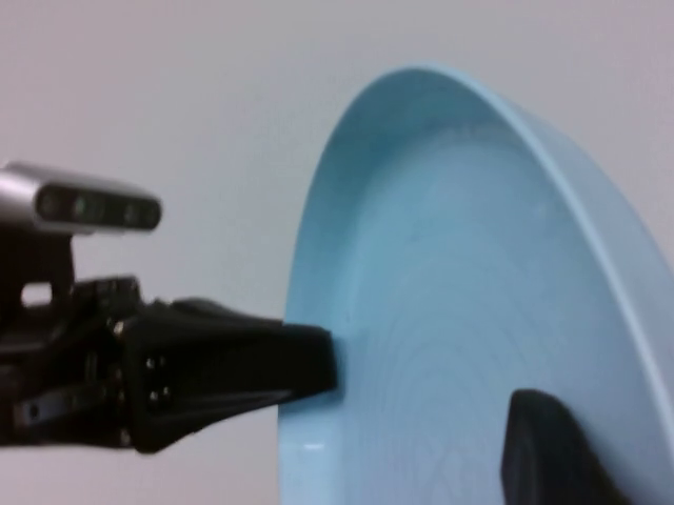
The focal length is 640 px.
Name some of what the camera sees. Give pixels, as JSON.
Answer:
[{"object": "plate", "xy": [454, 315]}]

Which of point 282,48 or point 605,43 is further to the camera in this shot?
point 282,48

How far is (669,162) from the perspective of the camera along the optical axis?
1.269 feet

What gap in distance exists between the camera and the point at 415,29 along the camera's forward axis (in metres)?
0.49

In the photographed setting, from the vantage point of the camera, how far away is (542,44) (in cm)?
42.6

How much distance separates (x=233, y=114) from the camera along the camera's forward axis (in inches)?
22.33

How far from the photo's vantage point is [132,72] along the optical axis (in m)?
0.60

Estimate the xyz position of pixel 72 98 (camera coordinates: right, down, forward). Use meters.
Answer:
(-0.256, -0.164, 0.628)

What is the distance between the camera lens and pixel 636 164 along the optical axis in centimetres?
39.7

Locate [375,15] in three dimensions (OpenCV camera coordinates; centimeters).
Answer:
(3.2, -19.8, 50.6)

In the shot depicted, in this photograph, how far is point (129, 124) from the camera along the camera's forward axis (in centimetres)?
60.9

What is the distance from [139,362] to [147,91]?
477 mm

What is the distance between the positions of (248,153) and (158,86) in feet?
0.36

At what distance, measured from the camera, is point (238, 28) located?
55.6 centimetres

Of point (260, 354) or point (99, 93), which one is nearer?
point (260, 354)

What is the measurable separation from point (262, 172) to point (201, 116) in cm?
7.9

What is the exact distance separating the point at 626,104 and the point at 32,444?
37.3cm

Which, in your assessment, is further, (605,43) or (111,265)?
(111,265)
